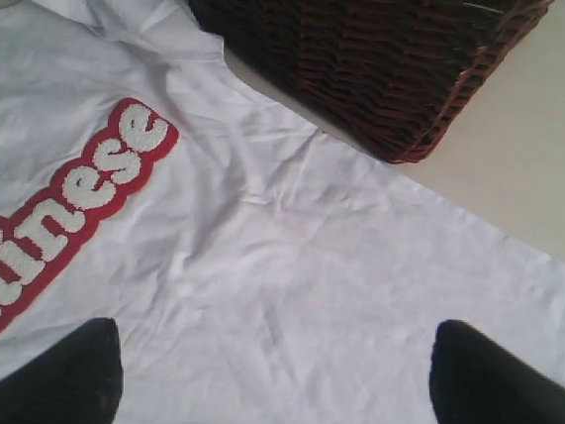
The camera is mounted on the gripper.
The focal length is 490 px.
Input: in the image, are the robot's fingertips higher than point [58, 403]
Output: yes
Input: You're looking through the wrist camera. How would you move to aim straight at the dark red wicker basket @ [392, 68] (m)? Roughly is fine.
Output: 0.09 m to the right, 0.05 m up
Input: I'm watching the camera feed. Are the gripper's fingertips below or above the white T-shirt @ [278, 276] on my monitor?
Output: below
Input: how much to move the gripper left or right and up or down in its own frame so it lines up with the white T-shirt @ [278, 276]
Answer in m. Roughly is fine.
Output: 0.01 m to the right, 0.11 m down
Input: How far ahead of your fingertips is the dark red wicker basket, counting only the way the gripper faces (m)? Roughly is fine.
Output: 0.26 m
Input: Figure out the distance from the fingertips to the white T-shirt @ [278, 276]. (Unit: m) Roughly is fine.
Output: 0.28 m
